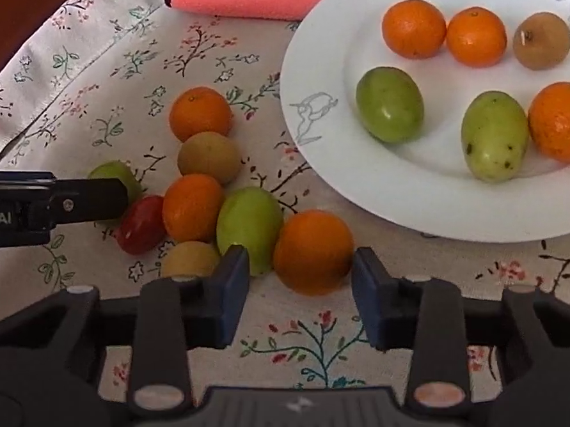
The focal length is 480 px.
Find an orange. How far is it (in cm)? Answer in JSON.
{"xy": [314, 251], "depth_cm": 15.9}
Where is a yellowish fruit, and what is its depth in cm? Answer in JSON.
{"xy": [189, 259], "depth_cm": 18.1}
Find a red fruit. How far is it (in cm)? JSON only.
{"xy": [139, 223], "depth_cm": 20.9}
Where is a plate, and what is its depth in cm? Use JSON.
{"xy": [330, 60], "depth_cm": 24.6}
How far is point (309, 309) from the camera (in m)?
0.175
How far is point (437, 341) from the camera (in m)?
0.071
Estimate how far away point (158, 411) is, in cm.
5.3
